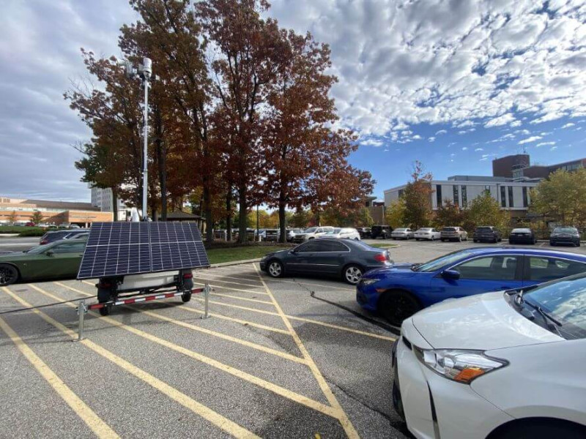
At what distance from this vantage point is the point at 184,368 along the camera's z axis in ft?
11.8

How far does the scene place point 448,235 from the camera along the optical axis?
31.0 metres

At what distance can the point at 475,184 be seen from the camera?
2864 inches

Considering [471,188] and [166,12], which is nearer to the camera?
[166,12]

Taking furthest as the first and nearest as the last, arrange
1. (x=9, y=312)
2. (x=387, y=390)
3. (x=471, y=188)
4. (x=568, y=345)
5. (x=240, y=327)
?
1. (x=471, y=188)
2. (x=9, y=312)
3. (x=240, y=327)
4. (x=387, y=390)
5. (x=568, y=345)

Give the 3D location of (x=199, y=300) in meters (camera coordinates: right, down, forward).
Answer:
(-2.24, 1.94, 6.96)

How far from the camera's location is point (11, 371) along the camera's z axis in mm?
3568

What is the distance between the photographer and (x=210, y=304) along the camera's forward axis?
6.57 meters

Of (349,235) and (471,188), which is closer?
(349,235)

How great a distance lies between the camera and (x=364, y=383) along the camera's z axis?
3.21 m

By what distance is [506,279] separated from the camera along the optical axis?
14.9ft

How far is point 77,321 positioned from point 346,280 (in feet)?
21.7

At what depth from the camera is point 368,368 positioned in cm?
355

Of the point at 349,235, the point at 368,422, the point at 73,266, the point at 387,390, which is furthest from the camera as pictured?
the point at 349,235

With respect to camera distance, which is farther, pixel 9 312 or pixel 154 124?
pixel 154 124

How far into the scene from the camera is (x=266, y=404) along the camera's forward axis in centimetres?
286

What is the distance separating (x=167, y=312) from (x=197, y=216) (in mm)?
21239

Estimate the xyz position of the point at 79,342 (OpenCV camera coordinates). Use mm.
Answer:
(-3292, 1903, 4469)

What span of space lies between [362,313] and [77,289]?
7.96m

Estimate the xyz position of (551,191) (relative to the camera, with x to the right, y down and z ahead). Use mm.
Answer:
(30536, -3335, 34281)

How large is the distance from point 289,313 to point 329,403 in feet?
9.84

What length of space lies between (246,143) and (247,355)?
15.9 metres

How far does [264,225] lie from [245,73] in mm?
55944
